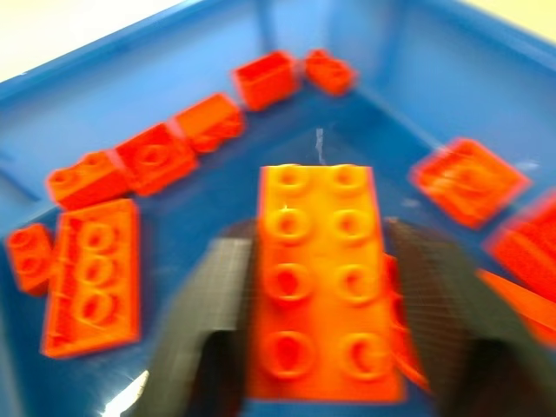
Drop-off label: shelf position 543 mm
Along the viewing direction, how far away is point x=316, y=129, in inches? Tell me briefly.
About 7.3in.
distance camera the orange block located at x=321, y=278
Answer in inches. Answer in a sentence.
It's about 3.6in away.
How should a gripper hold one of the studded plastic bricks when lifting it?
Grip firmly by opposite sides
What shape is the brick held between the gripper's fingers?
It is a rectangular block with round studs on top.
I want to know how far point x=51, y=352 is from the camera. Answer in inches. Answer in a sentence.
It's about 5.0in away.
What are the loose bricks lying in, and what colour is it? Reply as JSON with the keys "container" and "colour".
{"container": "bin", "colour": "blue"}
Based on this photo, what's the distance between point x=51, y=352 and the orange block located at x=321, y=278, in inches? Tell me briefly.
Around 4.3in, point to point.
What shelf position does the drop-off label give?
The drop-off label gives a shelf position of 543 mm.
